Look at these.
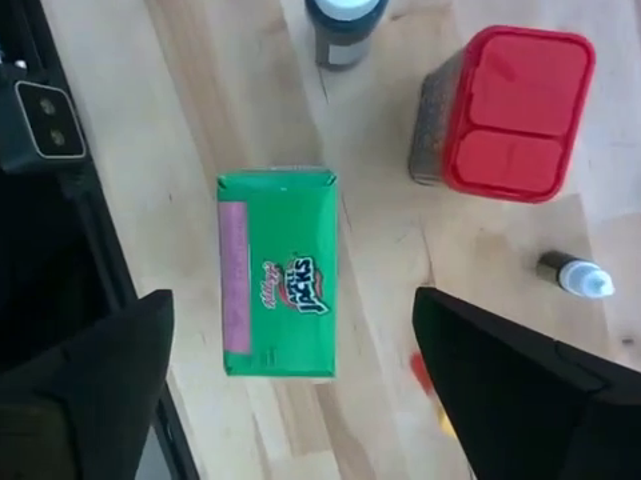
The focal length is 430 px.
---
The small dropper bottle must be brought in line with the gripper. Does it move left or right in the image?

left

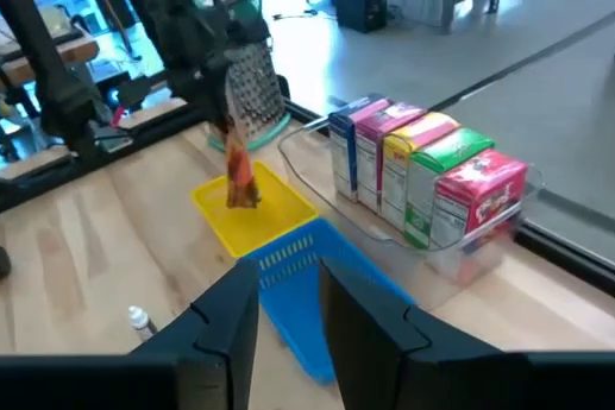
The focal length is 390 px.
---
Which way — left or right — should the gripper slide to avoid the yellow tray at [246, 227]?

right

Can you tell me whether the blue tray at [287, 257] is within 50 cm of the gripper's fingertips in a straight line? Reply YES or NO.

YES

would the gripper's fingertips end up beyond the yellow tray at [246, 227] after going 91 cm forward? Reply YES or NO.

YES

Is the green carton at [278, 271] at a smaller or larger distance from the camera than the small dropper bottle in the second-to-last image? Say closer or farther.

closer

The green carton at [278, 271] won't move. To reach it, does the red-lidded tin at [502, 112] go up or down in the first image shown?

down

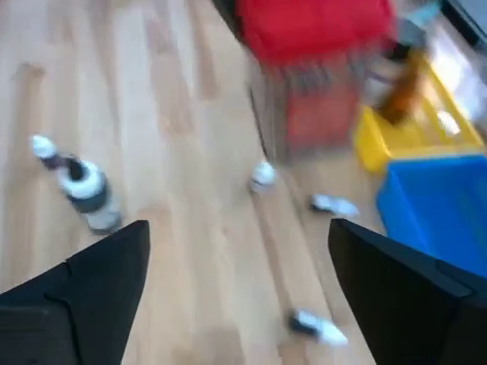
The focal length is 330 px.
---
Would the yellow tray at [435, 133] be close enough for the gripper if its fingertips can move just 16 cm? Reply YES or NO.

NO

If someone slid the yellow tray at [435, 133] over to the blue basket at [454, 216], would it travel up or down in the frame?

down

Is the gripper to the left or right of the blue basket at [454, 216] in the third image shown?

left

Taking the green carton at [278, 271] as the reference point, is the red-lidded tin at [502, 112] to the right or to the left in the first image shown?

right

